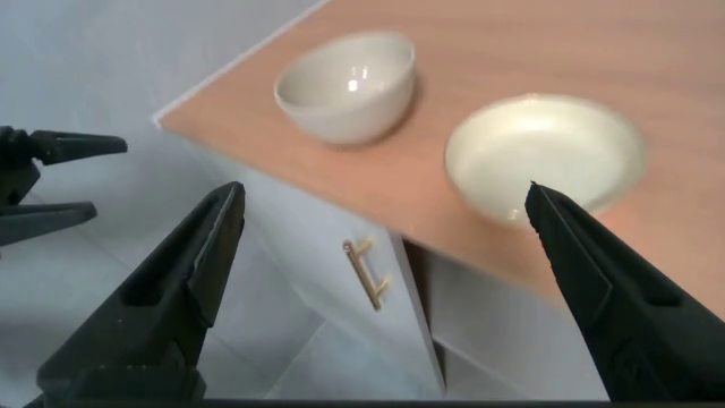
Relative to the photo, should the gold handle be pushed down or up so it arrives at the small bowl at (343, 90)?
Up

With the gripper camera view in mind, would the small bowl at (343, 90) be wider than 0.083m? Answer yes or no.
Yes

